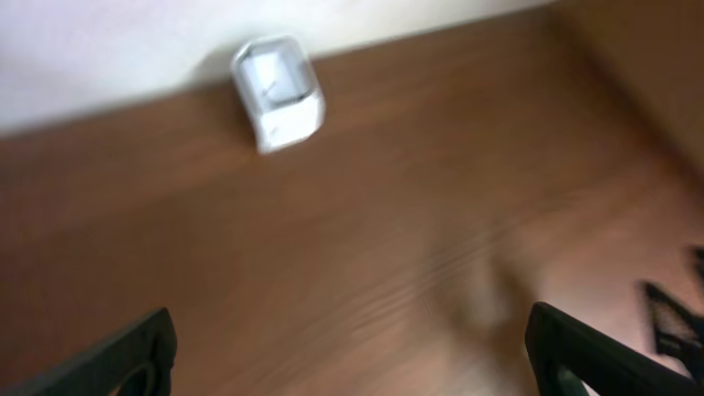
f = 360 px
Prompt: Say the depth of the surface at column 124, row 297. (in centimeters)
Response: 40.5

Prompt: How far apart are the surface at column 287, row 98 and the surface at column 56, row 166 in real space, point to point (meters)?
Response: 0.303

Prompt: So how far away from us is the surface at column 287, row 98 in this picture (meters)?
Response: 0.492

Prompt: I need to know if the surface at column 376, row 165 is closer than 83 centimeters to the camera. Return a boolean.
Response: True

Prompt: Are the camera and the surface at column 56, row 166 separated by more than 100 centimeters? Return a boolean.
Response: False

